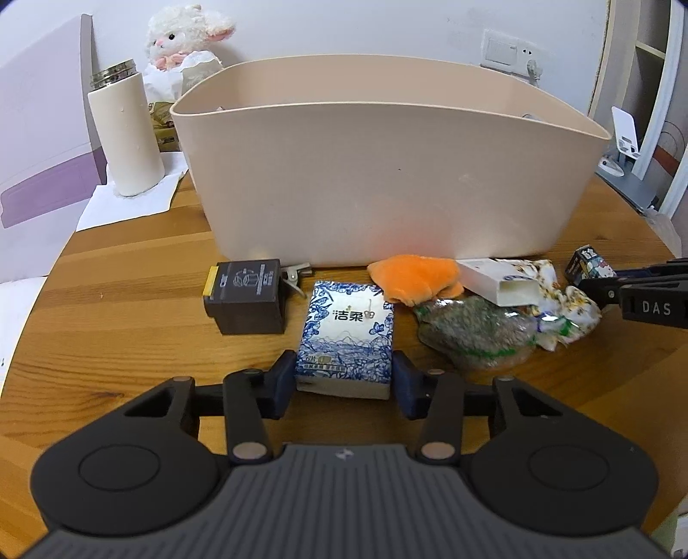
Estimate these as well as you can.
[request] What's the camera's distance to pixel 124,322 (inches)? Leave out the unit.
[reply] 7.4
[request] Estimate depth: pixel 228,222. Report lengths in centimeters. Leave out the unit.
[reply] 17.8
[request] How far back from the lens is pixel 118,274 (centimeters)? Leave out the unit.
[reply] 21.8
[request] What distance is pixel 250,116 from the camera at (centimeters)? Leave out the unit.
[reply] 12.7
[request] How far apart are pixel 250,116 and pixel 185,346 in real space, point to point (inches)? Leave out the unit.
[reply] 5.4
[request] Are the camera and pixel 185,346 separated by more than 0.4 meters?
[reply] nope
